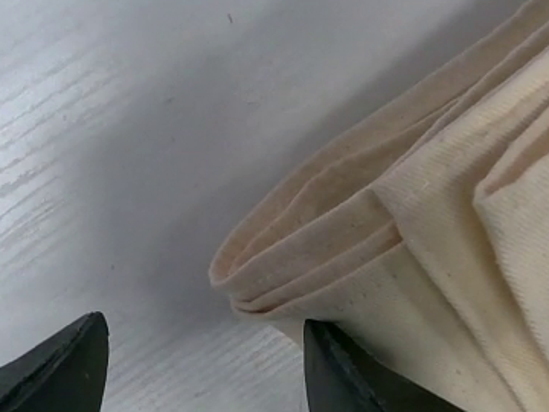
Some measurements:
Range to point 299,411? 18.8 centimeters from the camera.
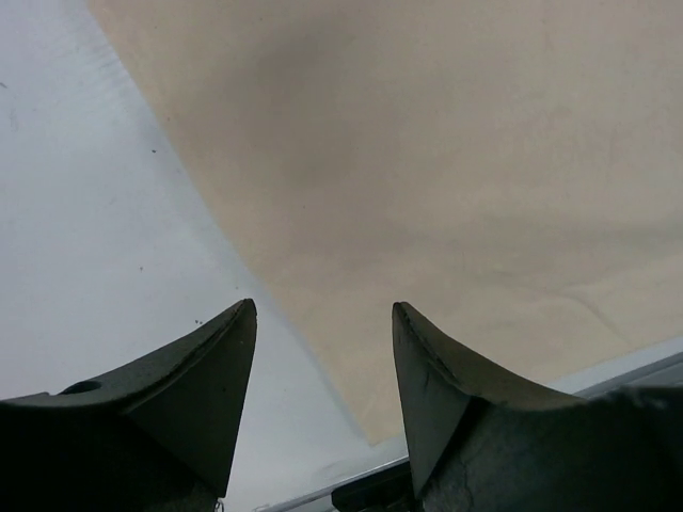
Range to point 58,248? 23.0 centimeters from the camera.
